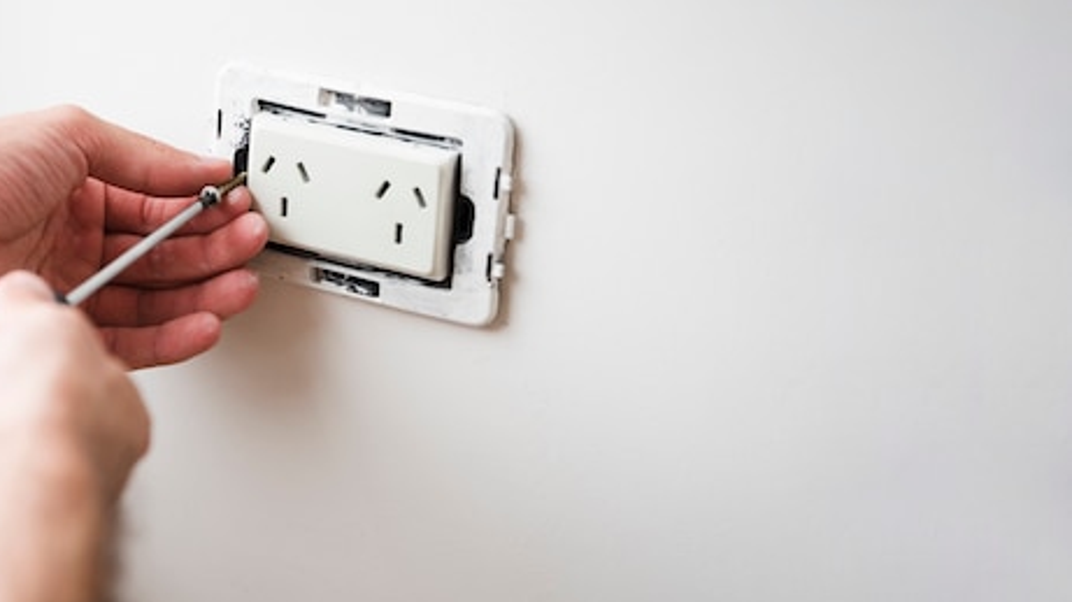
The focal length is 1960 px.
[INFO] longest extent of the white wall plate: 124 mm
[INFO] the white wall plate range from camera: 738 mm
